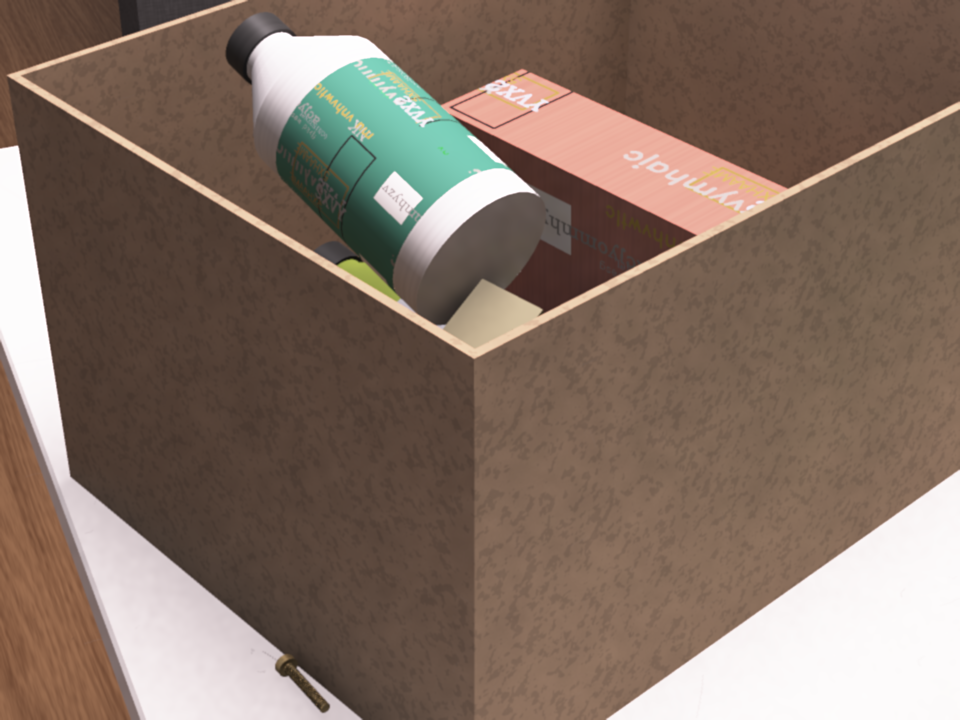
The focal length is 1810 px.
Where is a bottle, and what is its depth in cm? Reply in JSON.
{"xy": [385, 165], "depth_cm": 72.1}
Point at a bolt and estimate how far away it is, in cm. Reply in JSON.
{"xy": [291, 670], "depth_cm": 78.4}
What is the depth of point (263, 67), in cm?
77.0
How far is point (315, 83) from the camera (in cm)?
74.3
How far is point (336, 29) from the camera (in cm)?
90.1
